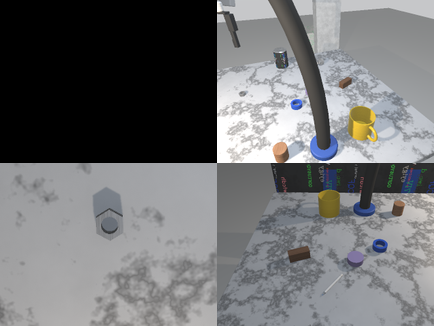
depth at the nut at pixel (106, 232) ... 36 centimetres.
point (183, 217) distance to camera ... 37 centimetres.
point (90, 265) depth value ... 38 centimetres.
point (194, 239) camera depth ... 38 centimetres.
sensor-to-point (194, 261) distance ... 38 centimetres.
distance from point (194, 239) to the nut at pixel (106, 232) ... 9 centimetres.
